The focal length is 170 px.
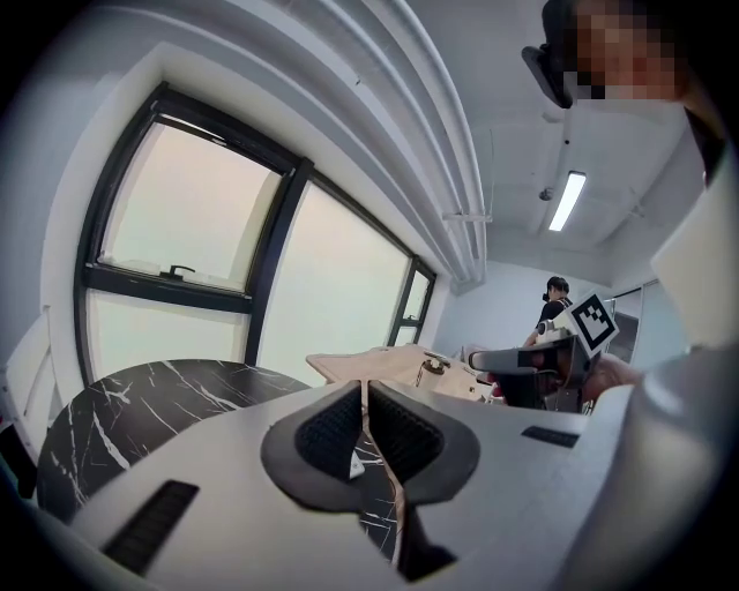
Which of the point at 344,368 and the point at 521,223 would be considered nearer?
the point at 344,368

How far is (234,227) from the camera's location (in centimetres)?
74.5

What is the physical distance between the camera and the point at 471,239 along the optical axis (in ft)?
5.752

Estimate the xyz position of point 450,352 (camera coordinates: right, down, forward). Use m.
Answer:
(1.677, 1.120, 3.159)

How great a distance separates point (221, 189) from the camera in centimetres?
63.1

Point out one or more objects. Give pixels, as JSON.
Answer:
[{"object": "tabletop", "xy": [140, 405]}]

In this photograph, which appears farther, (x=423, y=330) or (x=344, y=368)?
(x=423, y=330)

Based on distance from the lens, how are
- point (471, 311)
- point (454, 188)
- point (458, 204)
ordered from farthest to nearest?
point (471, 311), point (458, 204), point (454, 188)

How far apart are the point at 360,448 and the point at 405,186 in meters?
1.513

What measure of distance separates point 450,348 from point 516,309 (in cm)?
147.6

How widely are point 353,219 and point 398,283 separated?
1.008 m

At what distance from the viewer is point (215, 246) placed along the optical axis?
0.697 m

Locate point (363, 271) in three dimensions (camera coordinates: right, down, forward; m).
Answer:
(-0.026, -0.220, 1.567)

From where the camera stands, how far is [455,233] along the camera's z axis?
1.676 m

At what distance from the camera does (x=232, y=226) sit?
73.5 cm

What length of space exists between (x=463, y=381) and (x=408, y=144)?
1.472 meters

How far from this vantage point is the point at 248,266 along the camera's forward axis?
0.846 meters

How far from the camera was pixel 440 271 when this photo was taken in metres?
2.579
